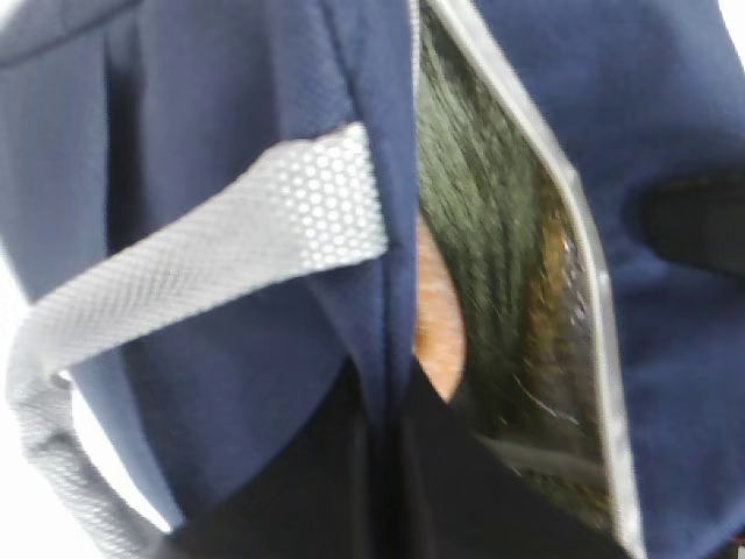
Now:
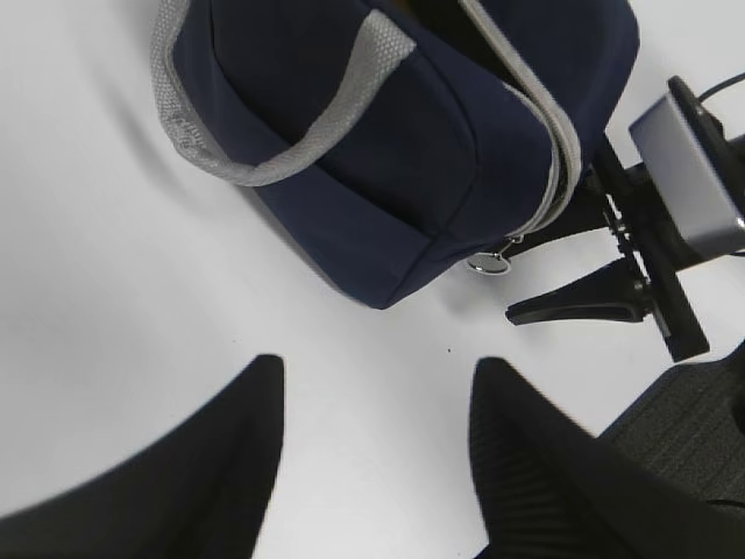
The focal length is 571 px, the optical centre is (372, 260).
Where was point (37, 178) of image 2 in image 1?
out of view
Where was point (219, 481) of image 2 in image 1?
on the gripper
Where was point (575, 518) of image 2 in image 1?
on the gripper
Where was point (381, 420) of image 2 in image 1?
out of view
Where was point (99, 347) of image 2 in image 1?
out of view
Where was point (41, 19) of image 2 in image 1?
out of view
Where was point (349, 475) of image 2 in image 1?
out of view
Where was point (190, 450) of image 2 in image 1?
on the gripper
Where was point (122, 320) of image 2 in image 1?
out of view
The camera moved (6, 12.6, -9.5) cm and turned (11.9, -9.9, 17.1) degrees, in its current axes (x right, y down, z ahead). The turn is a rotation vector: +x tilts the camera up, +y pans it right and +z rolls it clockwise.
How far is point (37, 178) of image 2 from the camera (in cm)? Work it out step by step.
Same point in image 1: out of view, so can't triangulate
Depth by eye ≈ 29.9 cm
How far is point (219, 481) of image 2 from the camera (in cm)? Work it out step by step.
Same point in image 1: it moves with the camera, so can't triangulate
Depth by eye ≈ 7.4 cm
